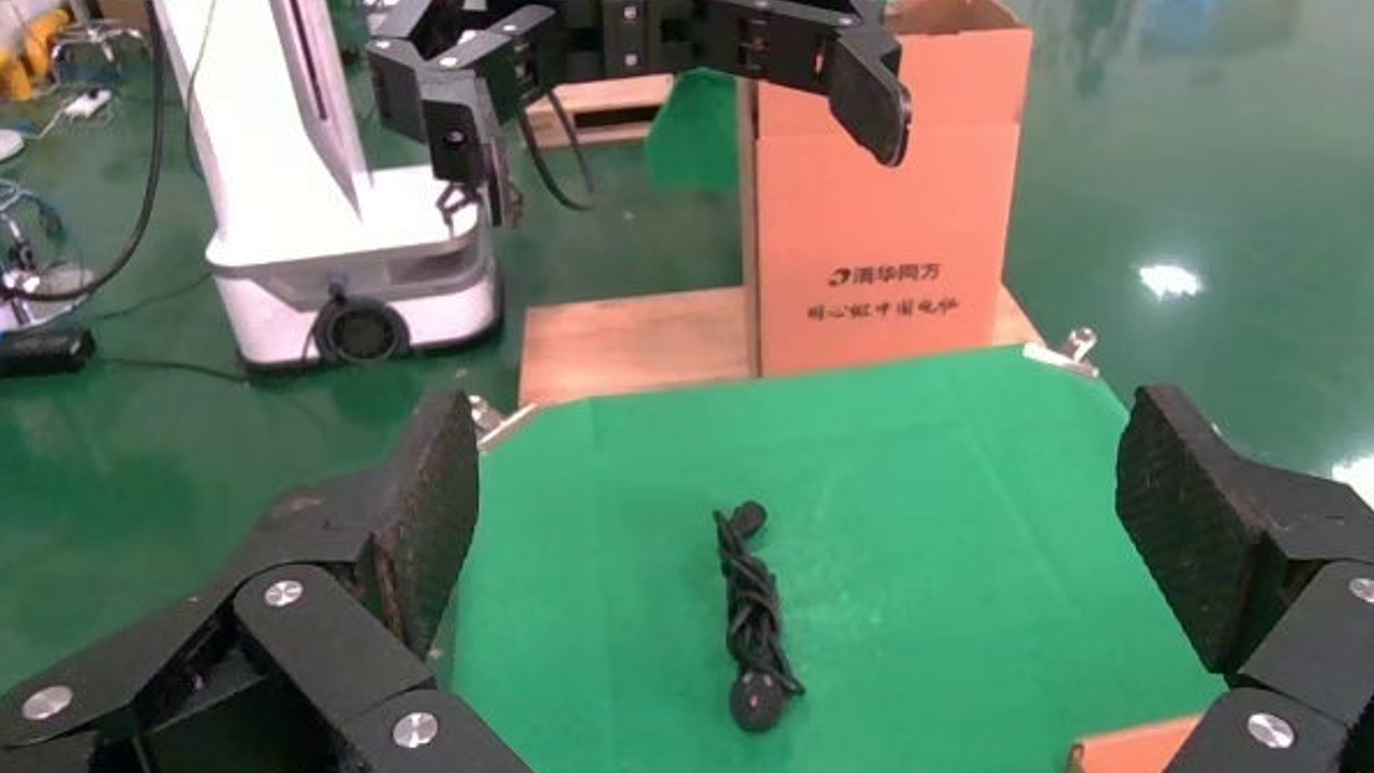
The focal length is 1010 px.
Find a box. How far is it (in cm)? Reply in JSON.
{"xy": [873, 237], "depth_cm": 148.3}
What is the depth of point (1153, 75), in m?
3.115
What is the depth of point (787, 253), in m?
1.488
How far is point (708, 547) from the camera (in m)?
0.787
